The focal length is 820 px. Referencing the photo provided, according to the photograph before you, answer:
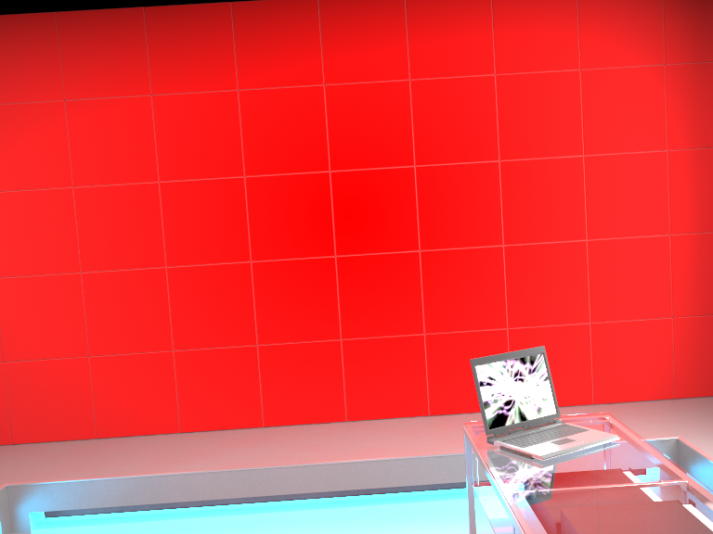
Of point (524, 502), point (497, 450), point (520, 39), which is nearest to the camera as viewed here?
point (524, 502)

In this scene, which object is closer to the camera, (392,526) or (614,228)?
(392,526)

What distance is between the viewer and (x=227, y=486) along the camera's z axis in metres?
4.14

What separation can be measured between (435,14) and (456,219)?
1.19 metres

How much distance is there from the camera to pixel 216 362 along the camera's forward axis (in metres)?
4.91

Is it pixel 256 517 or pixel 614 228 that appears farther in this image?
pixel 614 228

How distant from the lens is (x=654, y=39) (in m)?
4.81

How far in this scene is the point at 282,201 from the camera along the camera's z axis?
15.9 feet

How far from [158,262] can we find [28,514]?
1540 mm

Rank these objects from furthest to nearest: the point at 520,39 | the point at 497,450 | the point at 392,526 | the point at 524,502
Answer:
the point at 520,39
the point at 392,526
the point at 497,450
the point at 524,502

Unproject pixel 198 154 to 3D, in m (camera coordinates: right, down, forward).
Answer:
(-0.92, -0.66, 4.83)

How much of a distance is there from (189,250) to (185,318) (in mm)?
403

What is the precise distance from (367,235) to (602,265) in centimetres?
142

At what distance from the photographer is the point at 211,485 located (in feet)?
13.6

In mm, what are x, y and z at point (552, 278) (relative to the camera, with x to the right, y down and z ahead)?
(1173, 69, 4896)

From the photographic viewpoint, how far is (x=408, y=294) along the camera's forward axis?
4.89 meters

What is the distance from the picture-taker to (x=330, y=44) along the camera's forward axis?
4798 millimetres

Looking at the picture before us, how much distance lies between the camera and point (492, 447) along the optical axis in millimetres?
2714

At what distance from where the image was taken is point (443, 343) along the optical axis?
16.1 feet

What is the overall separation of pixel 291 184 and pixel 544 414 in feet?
8.01

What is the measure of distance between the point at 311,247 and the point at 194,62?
126cm

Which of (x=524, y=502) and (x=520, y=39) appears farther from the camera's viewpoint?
(x=520, y=39)

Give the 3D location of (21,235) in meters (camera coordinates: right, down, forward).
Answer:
(-1.95, -0.19, 4.85)
